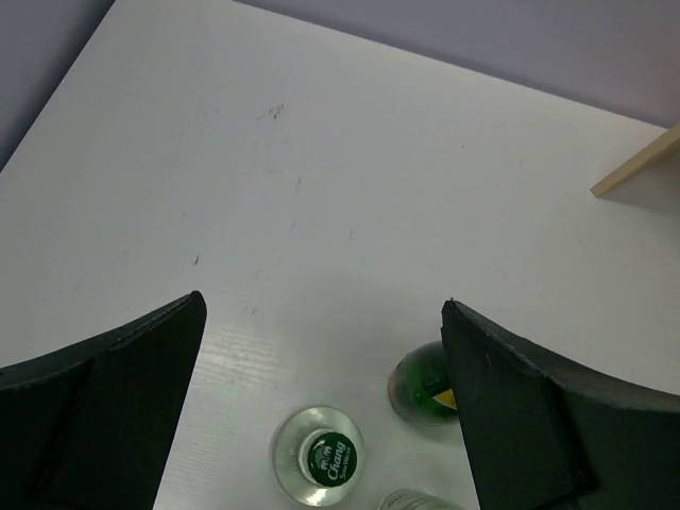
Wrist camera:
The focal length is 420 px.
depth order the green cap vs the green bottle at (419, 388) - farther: the green bottle
